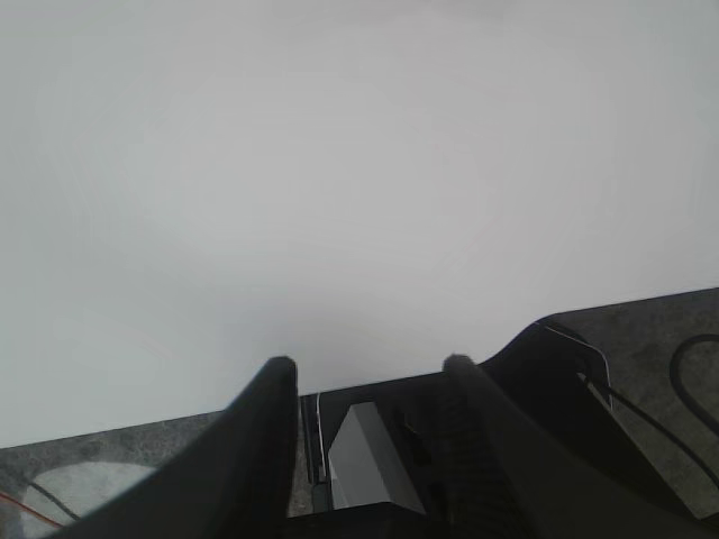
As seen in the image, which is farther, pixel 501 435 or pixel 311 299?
pixel 311 299

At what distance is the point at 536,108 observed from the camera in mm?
357

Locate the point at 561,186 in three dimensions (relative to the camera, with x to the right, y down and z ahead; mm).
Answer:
(130, -41, 358)

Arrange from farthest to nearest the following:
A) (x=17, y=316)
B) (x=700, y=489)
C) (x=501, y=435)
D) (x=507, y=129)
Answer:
1. (x=700, y=489)
2. (x=507, y=129)
3. (x=17, y=316)
4. (x=501, y=435)

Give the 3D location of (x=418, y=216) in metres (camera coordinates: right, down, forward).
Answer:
(0.037, -0.022, 0.345)

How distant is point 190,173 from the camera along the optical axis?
32.7 cm

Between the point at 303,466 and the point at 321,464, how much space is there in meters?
0.152

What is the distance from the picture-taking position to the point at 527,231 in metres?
0.354

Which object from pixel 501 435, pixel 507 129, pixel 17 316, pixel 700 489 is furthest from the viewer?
pixel 700 489

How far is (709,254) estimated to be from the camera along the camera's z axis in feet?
1.210

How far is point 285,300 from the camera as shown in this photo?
0.332 meters

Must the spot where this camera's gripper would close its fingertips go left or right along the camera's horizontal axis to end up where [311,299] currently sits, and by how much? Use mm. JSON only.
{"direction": "left", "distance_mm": 31}

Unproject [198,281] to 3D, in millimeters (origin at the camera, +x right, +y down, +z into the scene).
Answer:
(-95, 18, 326)

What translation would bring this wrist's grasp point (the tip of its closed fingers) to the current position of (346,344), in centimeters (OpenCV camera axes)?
(-1.0, 2.5, 21.5)

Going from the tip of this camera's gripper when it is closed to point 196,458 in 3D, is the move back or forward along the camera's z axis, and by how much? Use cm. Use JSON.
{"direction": "back", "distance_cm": 4.1}

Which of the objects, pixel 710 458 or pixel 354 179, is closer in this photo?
pixel 354 179

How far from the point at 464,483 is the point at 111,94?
30.6 centimetres

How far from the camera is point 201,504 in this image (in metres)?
0.067

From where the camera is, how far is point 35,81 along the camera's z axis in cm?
31.8

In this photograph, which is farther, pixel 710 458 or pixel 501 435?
pixel 710 458

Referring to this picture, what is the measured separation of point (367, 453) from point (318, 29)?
75.0cm

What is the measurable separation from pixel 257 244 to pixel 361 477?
2.403ft

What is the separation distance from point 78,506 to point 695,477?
4.989 ft

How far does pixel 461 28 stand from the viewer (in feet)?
1.157

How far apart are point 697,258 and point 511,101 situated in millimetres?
161

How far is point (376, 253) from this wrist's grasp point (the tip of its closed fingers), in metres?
0.222

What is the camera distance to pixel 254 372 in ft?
1.074
